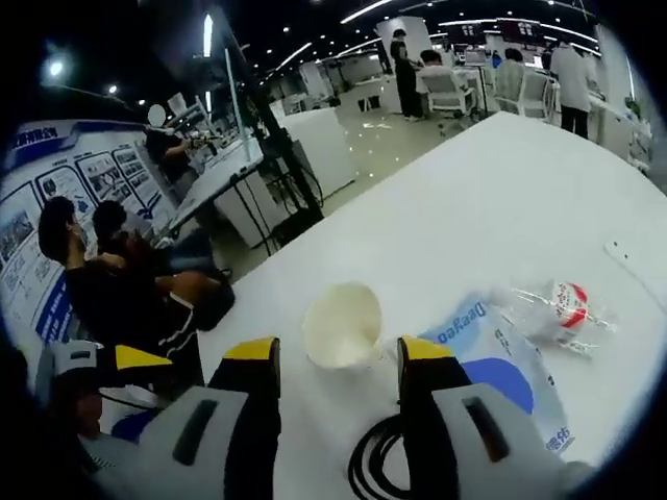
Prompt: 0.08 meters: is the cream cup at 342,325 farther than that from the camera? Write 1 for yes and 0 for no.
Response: 1

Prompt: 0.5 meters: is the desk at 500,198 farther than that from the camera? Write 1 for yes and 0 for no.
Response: 0

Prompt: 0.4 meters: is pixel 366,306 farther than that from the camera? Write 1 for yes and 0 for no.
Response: 0

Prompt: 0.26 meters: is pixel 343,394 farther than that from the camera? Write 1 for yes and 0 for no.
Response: 0

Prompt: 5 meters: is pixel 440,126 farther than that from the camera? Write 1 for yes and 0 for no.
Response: 0

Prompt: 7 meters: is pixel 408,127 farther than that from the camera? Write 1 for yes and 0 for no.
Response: 0

